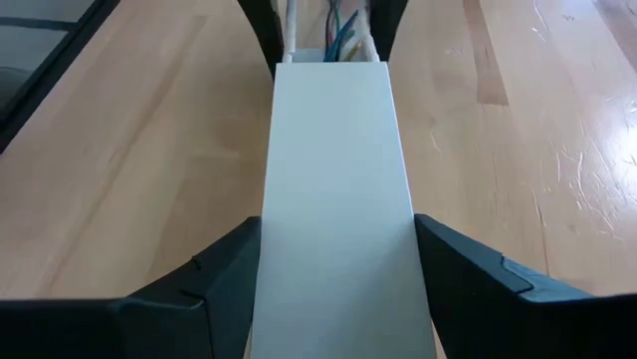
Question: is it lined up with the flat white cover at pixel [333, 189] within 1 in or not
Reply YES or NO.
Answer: YES

